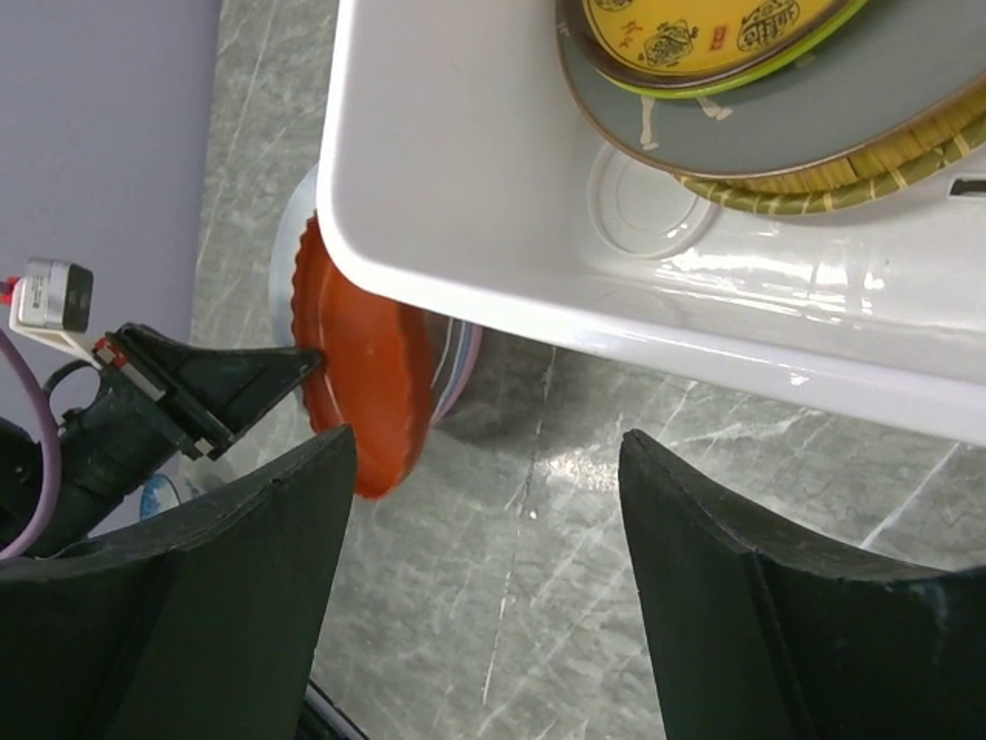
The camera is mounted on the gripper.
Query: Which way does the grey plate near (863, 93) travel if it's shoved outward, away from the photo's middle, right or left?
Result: right
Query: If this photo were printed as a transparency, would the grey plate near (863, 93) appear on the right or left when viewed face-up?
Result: right
